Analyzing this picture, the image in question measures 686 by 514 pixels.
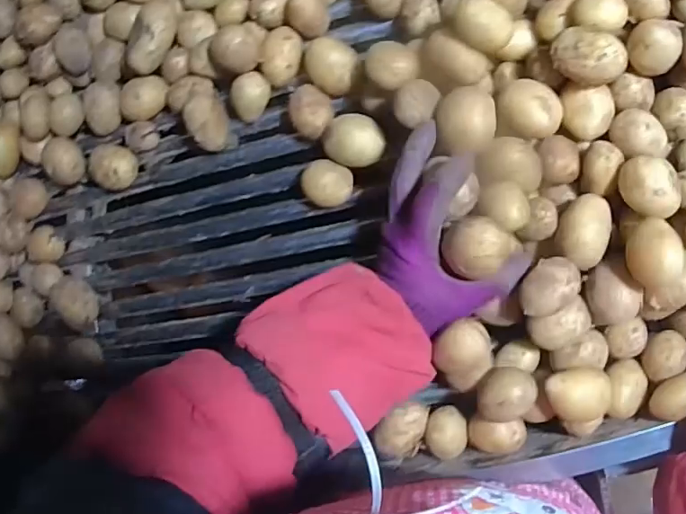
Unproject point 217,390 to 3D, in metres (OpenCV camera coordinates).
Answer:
(-0.081, 0.084, 0.340)

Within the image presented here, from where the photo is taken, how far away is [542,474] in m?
0.415

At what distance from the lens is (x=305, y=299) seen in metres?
0.408

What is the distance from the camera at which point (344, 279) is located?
0.415 metres

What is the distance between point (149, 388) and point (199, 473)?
62 mm

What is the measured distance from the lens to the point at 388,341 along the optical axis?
0.389 meters

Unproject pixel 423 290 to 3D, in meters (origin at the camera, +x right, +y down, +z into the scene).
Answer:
(0.057, 0.024, 0.395)

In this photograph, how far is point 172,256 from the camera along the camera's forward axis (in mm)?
555

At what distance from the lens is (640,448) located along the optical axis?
38.9cm

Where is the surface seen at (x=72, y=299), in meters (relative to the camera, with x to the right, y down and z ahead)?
(-0.276, 0.049, 0.515)

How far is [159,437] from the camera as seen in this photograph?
12.12 inches

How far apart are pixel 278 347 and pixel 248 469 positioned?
0.283 feet

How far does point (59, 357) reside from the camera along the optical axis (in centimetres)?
54.1

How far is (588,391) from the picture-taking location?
0.367m
